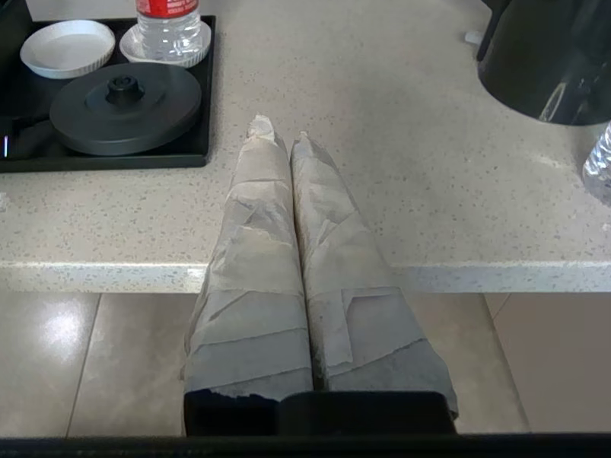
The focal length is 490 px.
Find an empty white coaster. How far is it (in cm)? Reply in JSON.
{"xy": [66, 47], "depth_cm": 50.8}
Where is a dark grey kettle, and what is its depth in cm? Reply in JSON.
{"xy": [577, 8], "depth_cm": 37.4}
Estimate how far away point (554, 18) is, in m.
0.390
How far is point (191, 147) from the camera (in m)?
0.406
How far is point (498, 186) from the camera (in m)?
0.387
